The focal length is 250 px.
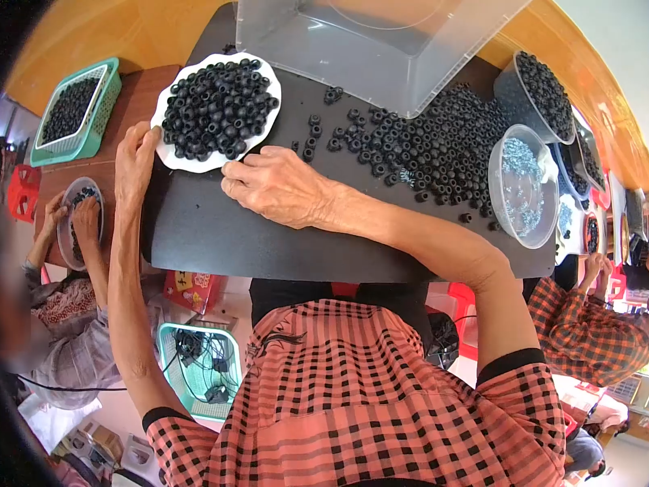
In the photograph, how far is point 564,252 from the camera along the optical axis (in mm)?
522

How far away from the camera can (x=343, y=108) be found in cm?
32.5

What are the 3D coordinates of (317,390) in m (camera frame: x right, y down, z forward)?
(-0.012, 0.154, 0.230)

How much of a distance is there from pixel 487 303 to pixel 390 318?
0.737 ft

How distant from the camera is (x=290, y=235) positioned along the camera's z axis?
0.382 meters

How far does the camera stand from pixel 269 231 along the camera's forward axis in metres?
0.372

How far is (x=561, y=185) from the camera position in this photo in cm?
45.9

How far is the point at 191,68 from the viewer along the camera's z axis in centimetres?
25.9

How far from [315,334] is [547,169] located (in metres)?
0.571

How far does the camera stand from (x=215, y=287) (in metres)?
0.926

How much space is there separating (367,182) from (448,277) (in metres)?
0.170

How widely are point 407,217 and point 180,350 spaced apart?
0.931 metres

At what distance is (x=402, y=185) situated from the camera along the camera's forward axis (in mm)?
333

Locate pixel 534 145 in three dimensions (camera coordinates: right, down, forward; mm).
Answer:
(433, -208, 356)

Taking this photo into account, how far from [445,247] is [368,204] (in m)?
0.097

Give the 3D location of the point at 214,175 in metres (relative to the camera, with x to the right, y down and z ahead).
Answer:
(-0.141, -0.084, 0.286)

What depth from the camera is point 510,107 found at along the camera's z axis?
339 mm
